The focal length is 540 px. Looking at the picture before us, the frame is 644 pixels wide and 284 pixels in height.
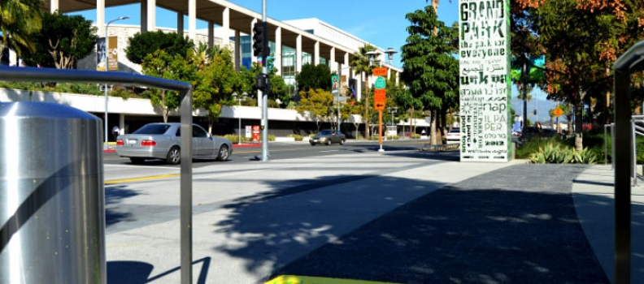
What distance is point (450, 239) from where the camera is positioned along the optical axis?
5.27 metres

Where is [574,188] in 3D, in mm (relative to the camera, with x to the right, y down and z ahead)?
(4415, 818, 9430)

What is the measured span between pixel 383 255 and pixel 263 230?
167 centimetres

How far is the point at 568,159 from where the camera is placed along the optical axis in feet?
55.0

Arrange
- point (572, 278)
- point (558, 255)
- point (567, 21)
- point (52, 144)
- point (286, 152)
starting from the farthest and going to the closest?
1. point (286, 152)
2. point (567, 21)
3. point (558, 255)
4. point (572, 278)
5. point (52, 144)

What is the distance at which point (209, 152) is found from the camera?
1988cm

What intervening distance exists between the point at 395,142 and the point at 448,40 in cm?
2941

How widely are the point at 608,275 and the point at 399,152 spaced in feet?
74.6

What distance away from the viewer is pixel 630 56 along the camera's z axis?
201 cm

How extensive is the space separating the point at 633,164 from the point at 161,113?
44.0m

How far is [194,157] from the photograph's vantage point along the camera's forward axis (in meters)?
19.7

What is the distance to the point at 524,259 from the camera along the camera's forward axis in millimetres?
4477

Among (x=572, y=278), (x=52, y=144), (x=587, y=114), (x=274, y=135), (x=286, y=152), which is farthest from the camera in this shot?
(x=274, y=135)

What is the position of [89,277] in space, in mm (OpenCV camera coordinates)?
(-954, 555, 2209)

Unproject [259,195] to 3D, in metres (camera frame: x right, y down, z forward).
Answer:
(-1.07, 0.91, 9.26)

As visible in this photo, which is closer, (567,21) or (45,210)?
(45,210)

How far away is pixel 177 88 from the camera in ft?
8.96

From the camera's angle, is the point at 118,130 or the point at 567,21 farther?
the point at 118,130

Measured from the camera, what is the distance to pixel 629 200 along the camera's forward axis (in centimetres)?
216

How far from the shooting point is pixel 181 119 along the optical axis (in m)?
2.77

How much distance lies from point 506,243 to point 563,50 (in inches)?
629

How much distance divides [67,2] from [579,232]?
6253 cm

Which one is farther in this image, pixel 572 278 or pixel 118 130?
pixel 118 130
